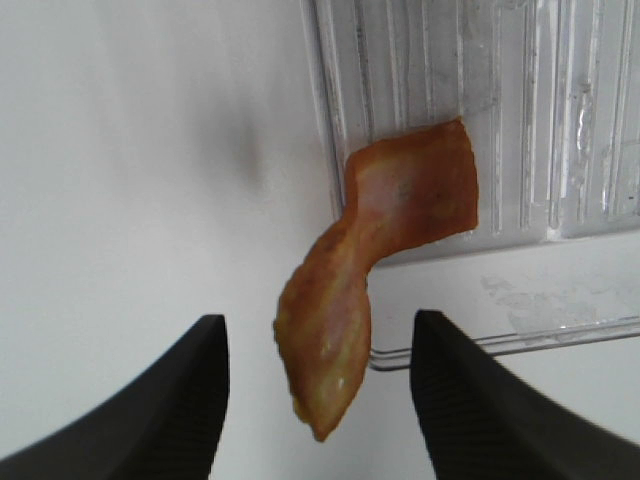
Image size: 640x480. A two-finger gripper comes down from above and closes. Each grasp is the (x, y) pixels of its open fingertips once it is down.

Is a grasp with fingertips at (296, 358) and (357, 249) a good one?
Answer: No

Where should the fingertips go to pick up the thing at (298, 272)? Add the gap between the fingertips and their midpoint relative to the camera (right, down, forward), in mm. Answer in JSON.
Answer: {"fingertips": [[300, 164], [378, 398]], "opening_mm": 76, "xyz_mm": [7, 20, 133]}

